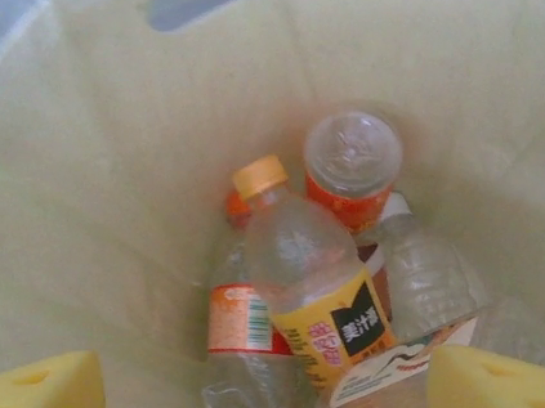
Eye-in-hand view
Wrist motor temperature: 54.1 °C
Looking at this photo, what's the depth of the bin at x=77, y=182, in centimetres? -> 22.7 centimeters
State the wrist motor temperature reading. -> The wrist motor temperature is 54.1 °C.
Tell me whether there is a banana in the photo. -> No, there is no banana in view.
Find out if the surface at x=396, y=301 is farther than 18 centimeters from the camera
True or false? -> True
The surface at x=276, y=366 vs the surface at x=53, y=139: is the first one farther from the camera? True or false? -> True
How far is the surface at x=276, y=366 located from the bin at x=77, y=182, in centimetres? -> 15.9 centimeters
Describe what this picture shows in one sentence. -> Several empty plastic bottles and a can-like container lie at the bottom of a pale bin or bag, with yellow gripper fingertips at the lower corners.
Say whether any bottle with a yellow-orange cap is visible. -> Yes, a bottle with a yellow-orange cap is visible.
